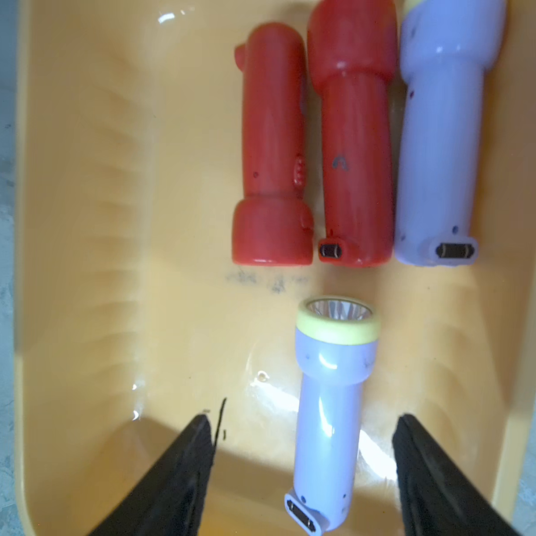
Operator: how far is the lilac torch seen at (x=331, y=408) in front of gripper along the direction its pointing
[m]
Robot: 0.046
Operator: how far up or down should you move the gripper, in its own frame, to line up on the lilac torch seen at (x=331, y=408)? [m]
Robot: down by 0.043
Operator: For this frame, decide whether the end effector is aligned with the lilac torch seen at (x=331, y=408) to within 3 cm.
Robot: Nope
